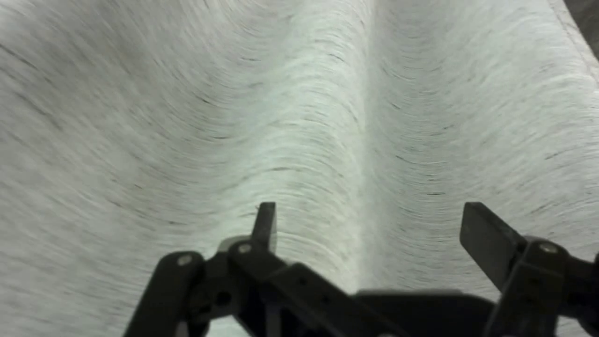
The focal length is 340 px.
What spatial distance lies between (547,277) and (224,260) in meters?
0.095

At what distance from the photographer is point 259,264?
107 millimetres

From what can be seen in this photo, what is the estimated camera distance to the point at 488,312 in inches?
3.47

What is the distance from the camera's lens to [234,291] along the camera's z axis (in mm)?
115

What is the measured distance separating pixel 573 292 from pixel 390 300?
67 millimetres

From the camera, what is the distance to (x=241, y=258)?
4.35 inches

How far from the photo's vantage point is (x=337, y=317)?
0.257 feet

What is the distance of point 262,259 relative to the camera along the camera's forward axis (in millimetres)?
110

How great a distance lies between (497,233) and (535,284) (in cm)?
4.2

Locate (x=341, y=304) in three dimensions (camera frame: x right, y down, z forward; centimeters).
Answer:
(1.0, 3.3, 8.3)

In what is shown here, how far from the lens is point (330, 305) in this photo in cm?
8.3

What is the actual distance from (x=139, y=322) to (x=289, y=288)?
0.038m

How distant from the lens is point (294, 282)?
0.091 metres

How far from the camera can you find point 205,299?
0.366ft

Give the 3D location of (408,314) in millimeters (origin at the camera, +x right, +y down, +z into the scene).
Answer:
(27, 37, 88)

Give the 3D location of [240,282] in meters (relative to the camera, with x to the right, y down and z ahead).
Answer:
(-0.020, 0.036, 0.111)

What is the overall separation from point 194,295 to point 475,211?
118mm
